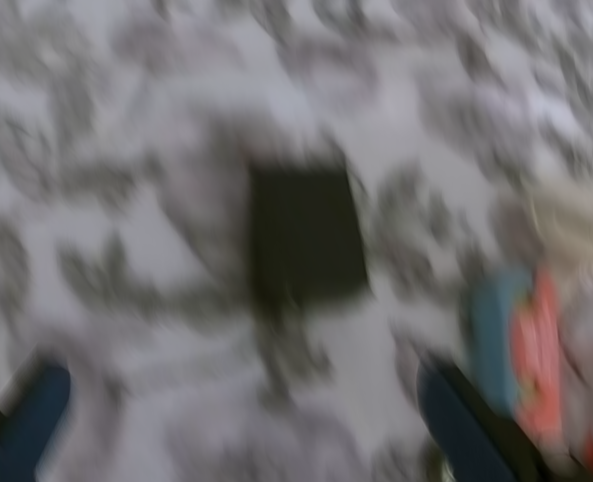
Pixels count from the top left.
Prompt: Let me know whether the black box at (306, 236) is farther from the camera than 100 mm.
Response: Yep.

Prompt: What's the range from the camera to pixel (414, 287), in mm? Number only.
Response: 184

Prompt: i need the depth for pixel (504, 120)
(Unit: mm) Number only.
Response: 221

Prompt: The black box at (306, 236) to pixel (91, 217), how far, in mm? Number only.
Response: 90

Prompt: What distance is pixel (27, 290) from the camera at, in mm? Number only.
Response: 159

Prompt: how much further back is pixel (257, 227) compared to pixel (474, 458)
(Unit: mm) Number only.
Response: 71

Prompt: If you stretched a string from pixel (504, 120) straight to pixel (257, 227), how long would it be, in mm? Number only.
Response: 157

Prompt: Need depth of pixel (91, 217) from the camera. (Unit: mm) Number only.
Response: 172

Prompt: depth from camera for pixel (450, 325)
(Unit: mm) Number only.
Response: 181

